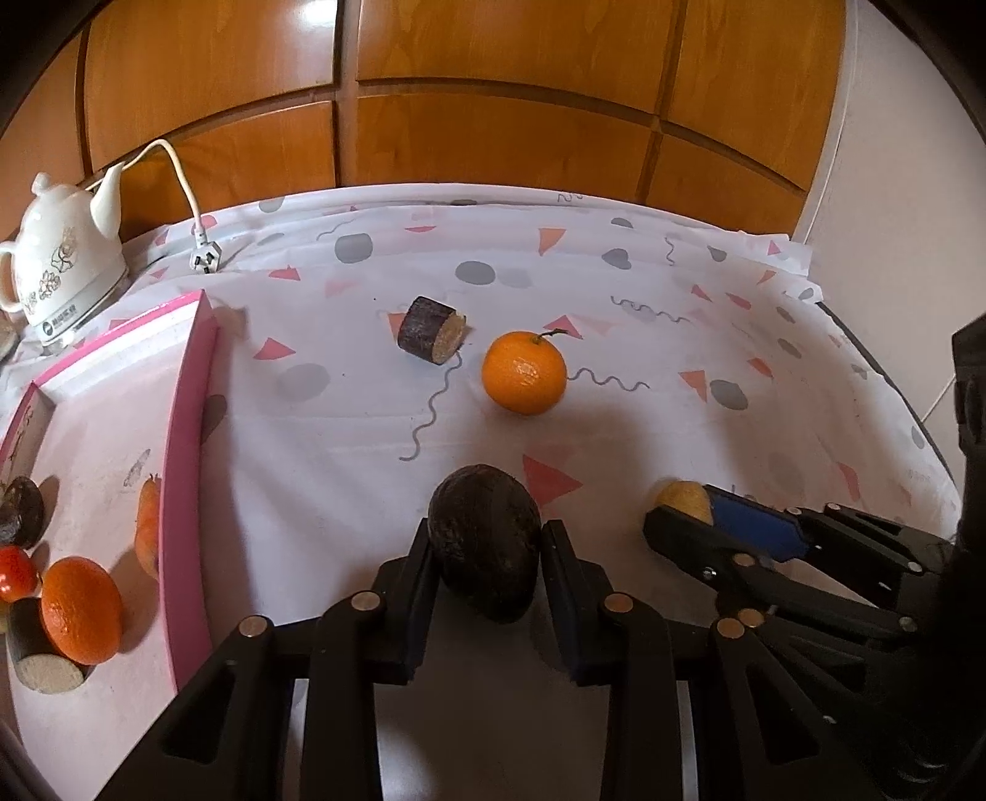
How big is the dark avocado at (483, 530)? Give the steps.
Real span: about 4.3 cm
Endpoints: (477, 612), (489, 465)
Span in the image = sqrt((489 - 477)^2 + (612 - 465)^2) = 147 px
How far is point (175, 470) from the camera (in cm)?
10.3
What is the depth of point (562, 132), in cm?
34.7
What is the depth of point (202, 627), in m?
0.084
